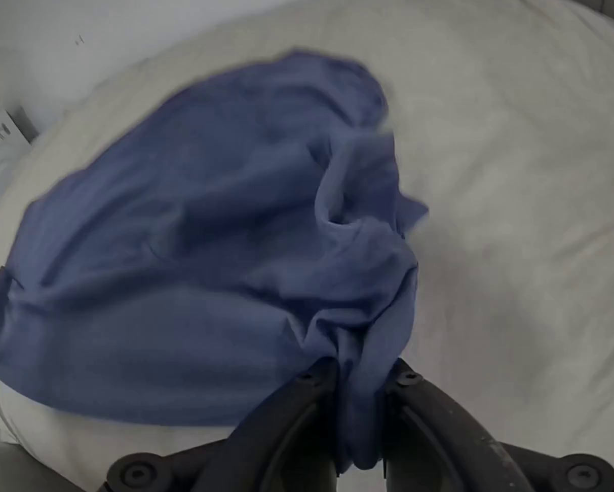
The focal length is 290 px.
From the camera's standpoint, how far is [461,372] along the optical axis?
11.8 cm

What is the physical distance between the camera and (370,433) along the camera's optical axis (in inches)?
3.34

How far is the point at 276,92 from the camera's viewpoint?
25.7 centimetres

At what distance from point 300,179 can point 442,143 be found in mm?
107

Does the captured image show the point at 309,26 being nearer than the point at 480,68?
No

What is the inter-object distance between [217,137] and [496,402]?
29.3 centimetres

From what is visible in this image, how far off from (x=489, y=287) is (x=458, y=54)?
0.892 feet

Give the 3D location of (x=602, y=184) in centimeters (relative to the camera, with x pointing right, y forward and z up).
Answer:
(20.8, 12.6, 4.4)

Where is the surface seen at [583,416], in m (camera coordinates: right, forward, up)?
(0.133, 0.081, -0.092)

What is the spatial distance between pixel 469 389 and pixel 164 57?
99.8cm

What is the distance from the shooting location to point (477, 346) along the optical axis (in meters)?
0.121

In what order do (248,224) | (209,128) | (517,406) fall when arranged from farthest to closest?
(209,128), (248,224), (517,406)

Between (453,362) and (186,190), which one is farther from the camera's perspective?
(186,190)

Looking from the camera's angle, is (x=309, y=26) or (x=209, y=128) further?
(x=309, y=26)

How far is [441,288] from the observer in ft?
0.462

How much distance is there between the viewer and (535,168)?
15.1 cm

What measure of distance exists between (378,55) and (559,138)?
0.727ft

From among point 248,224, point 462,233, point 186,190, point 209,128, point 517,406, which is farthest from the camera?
point 209,128

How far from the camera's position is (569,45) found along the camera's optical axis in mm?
200

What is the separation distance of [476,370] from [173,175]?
0.921ft

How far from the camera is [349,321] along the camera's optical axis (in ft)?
0.372

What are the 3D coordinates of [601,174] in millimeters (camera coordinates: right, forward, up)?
(213, 129, 53)

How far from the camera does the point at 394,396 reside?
7.6 centimetres
